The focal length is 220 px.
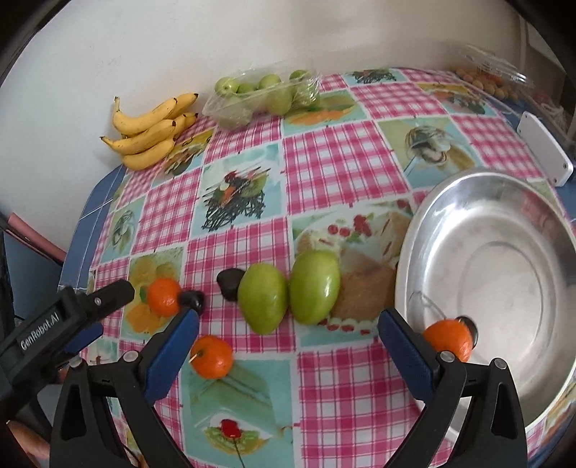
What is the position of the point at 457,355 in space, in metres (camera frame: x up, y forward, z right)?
(-0.062, 0.086, 0.098)

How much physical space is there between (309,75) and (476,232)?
0.29m

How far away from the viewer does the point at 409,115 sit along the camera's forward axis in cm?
22.6

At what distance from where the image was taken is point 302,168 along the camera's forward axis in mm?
237

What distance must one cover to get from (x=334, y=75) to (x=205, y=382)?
0.52 m

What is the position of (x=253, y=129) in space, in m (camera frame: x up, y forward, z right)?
(0.182, 0.304, -0.051)

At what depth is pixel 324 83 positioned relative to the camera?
12.72 inches

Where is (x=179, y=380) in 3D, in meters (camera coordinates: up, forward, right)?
(-0.135, 0.174, -0.109)

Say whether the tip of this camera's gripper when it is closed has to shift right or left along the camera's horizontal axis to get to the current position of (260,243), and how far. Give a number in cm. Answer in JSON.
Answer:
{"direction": "left", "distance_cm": 2.7}

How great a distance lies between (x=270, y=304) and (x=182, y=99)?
44.0cm

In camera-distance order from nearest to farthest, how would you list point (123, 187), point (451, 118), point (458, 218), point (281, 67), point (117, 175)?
point (458, 218), point (451, 118), point (281, 67), point (123, 187), point (117, 175)

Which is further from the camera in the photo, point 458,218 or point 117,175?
point 117,175

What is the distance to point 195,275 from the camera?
0.22m

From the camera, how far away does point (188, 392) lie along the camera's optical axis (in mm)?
166

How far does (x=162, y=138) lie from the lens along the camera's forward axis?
341mm

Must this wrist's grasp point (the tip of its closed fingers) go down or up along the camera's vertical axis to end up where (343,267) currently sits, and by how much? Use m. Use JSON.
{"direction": "up", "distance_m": 0.020}

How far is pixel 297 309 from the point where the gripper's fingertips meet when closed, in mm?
23

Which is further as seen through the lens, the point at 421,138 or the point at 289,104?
the point at 289,104

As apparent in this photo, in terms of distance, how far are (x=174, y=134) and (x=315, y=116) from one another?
284 mm

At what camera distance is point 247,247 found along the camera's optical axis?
0.21 meters

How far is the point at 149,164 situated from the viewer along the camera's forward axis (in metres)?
0.37

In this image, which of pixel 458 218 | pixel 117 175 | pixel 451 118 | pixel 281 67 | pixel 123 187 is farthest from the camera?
pixel 117 175

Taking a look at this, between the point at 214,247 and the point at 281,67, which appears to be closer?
the point at 214,247

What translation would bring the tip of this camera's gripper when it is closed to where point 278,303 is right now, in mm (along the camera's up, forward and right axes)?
(-4, 25, -7)

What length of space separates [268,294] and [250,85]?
379 mm

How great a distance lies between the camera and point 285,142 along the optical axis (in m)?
0.27

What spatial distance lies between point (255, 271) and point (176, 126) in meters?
0.38
